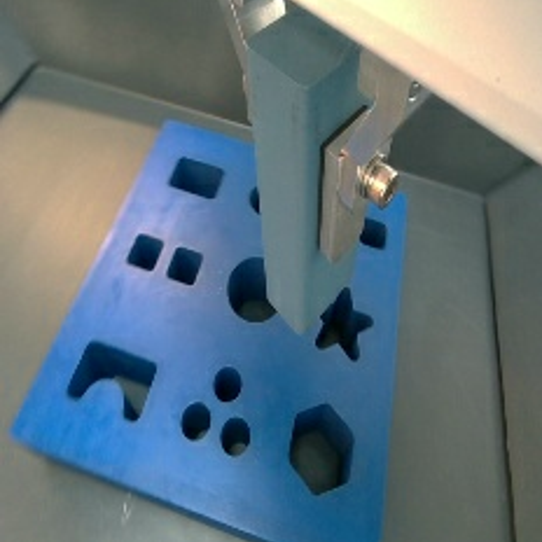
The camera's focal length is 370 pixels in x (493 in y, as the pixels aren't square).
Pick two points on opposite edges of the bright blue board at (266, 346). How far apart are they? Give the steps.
True size ≈ 22.6 cm
Edge pixels: (86, 279), (390, 393)
Apparent size = √((390 - 86)² + (393 - 279)²) = 325 px
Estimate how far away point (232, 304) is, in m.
0.290
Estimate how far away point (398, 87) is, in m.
0.095
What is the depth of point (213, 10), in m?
0.365
